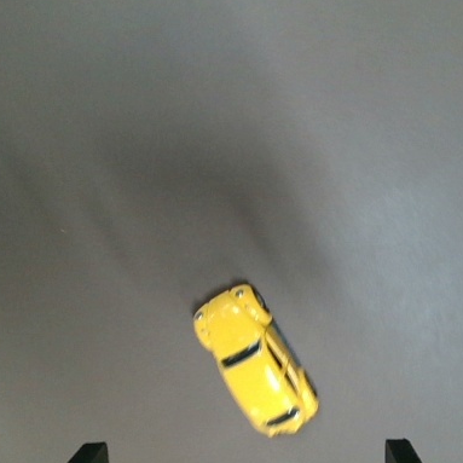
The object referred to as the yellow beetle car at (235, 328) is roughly 102 millimetres long.
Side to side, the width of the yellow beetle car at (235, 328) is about 45 millimetres.
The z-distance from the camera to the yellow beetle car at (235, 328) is 280 millimetres.
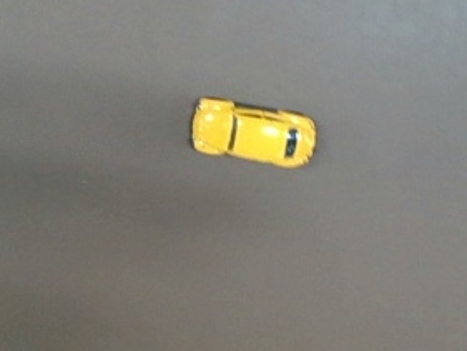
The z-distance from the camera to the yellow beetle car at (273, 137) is 531 millimetres.
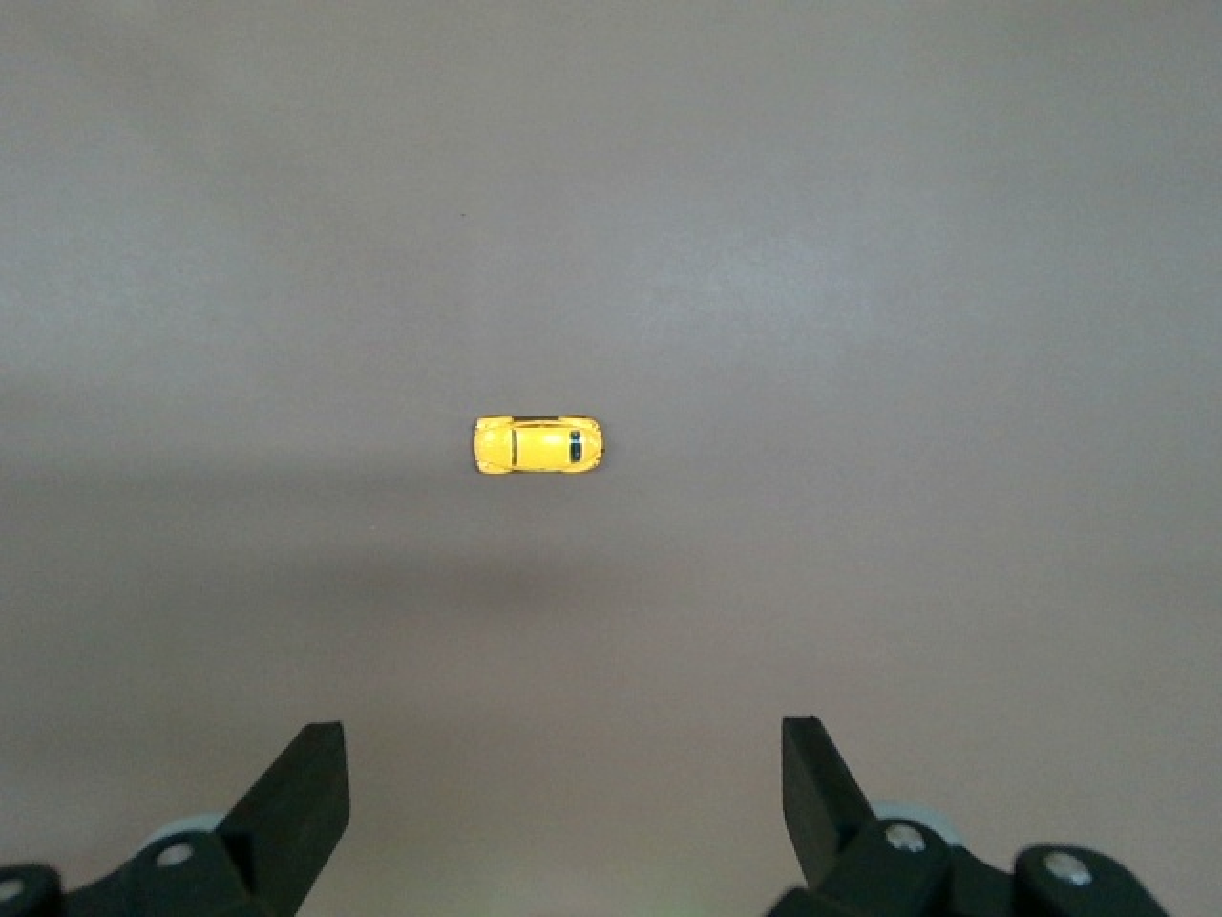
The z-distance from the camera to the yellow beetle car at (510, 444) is 591 millimetres.
